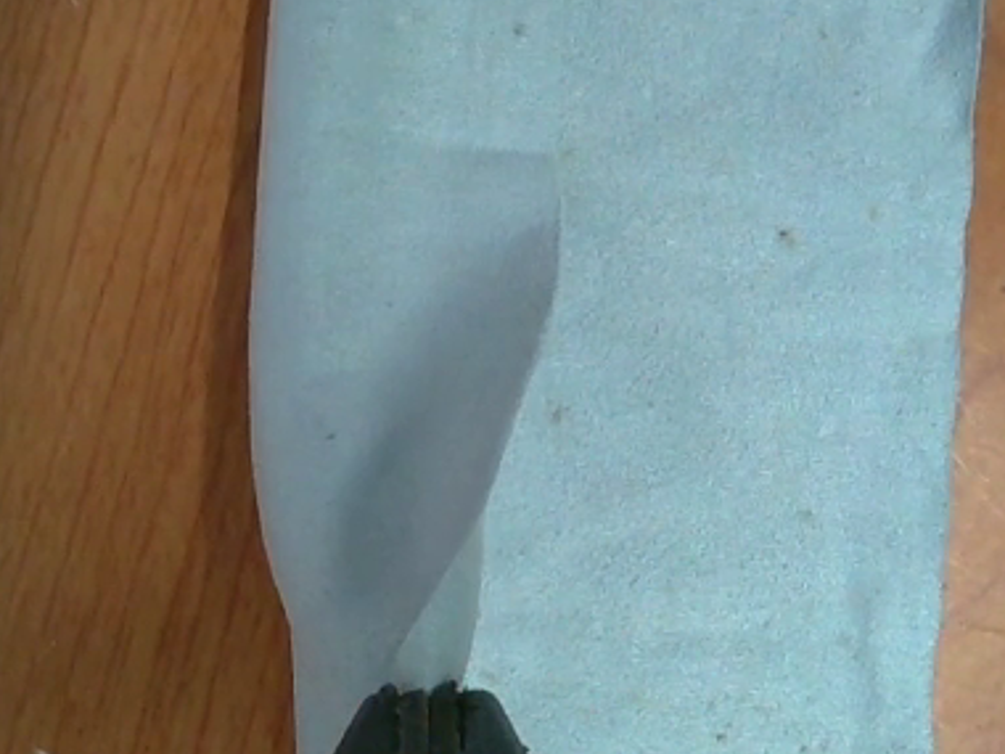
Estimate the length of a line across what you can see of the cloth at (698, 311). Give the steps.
Real size ~ 9.0 cm
Edges: (256, 282), (955, 329)
Apparent size = sqrt((955 - 256)**2 + (329 - 282)**2) = 701 px
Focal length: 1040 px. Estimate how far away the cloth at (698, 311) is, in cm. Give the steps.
Distance = focal length * real size / apparent size = 1040 * 9.0 / 701 = 13.4 cm
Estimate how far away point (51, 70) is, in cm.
13.4
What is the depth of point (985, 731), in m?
0.133
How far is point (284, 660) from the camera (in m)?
0.133
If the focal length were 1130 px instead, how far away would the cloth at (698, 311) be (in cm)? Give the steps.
Distance = focal length * real size / apparent size = 1130 * 9.0 / 701 = 14.5 cm
